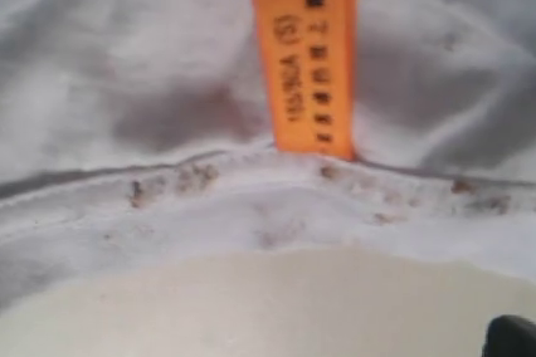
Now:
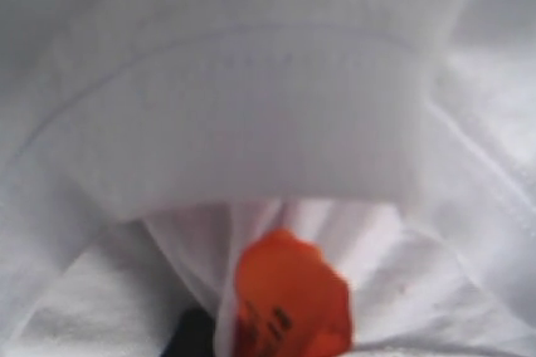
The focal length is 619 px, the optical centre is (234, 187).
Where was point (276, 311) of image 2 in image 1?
moved
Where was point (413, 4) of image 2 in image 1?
out of view
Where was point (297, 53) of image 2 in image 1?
out of view
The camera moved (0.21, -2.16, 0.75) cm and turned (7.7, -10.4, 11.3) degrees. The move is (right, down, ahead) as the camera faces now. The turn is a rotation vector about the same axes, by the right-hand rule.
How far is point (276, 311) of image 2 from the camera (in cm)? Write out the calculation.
Same point in image 1: it moved, so can't triangulate
Depth by eye ≈ 8.9 cm
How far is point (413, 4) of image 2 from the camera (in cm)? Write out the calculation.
Same point in image 1: out of view, so can't triangulate
Depth by eye ≈ 9.2 cm
